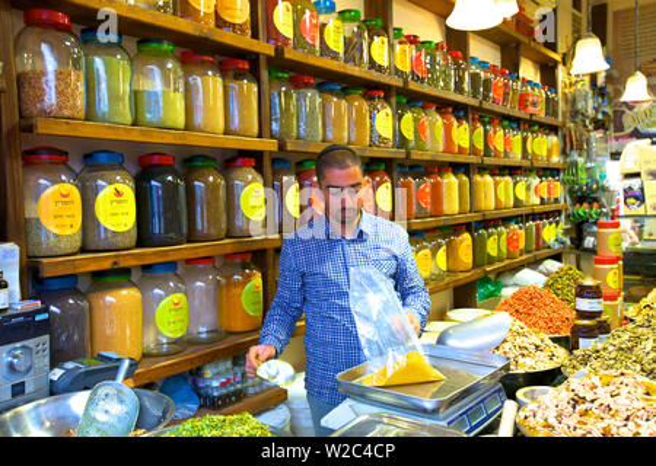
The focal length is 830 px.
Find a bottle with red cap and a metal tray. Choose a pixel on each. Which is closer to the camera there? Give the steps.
Bottle with red cap: pixel (50, 66), depth ~ 230.2 cm
Metal tray: pixel (430, 392), depth ~ 189.7 cm
Compare the depths: 189.7 < 230.2
Answer: metal tray
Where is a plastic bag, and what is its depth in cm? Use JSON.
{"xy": [387, 332], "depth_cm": 207.4}
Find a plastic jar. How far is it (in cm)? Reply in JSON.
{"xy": [51, 204], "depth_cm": 229.8}
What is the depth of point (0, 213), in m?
2.247
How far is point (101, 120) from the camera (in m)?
2.414
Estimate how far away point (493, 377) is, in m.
2.000
